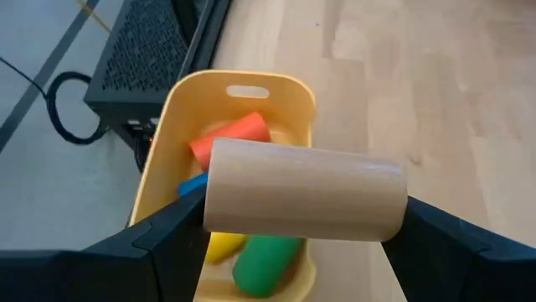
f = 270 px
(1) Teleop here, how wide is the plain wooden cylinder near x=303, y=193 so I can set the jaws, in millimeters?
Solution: 28 mm.
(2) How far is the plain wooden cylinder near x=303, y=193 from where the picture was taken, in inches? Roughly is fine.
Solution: 3 in.
